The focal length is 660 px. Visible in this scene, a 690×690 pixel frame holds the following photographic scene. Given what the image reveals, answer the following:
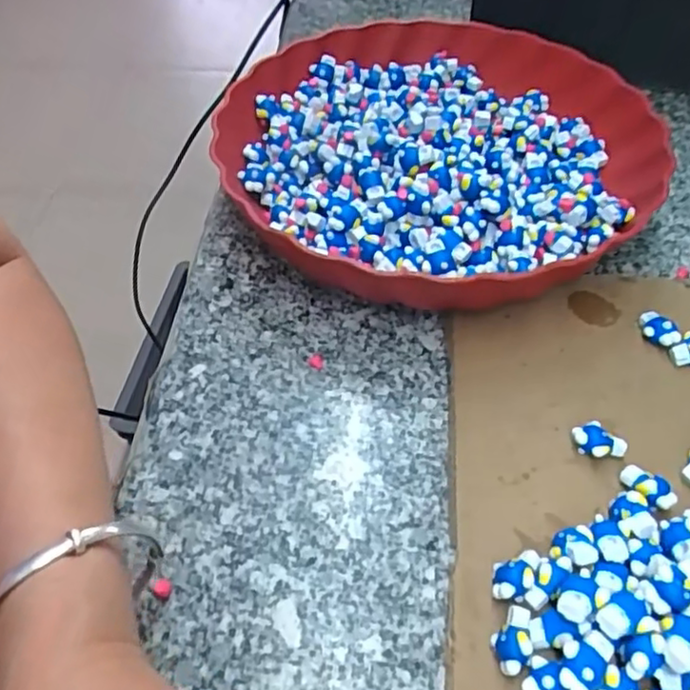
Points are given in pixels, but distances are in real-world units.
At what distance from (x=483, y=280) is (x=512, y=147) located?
0.482 ft

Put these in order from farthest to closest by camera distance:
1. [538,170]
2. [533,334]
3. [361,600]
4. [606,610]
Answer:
[538,170]
[533,334]
[361,600]
[606,610]

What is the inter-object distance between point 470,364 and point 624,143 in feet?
0.583

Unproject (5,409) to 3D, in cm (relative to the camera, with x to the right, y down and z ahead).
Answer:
(-12.0, 2.3, 23.2)

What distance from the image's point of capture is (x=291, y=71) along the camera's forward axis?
16.70 inches

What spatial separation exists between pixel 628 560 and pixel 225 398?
18.3 cm

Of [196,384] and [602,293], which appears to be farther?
[602,293]

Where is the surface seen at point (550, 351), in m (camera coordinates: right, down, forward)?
(0.101, 0.003, 0.324)

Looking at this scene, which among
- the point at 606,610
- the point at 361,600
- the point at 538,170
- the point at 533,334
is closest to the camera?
the point at 606,610

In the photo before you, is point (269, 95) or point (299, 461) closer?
point (299, 461)

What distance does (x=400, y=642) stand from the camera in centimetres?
24.2

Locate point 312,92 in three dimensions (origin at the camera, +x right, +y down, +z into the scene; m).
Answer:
(-0.021, -0.165, 0.428)

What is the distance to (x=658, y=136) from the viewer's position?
360 millimetres

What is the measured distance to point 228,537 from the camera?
26.7 centimetres

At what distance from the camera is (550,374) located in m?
0.316

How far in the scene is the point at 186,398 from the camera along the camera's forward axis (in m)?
0.310

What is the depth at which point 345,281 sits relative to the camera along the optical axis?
314 millimetres

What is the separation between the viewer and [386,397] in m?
0.311

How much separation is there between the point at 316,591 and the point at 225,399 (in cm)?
10.0

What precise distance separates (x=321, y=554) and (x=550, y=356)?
0.148m

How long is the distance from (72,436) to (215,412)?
0.076m

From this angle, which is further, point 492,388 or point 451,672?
point 492,388

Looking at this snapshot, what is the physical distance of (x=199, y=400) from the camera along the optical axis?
309 millimetres
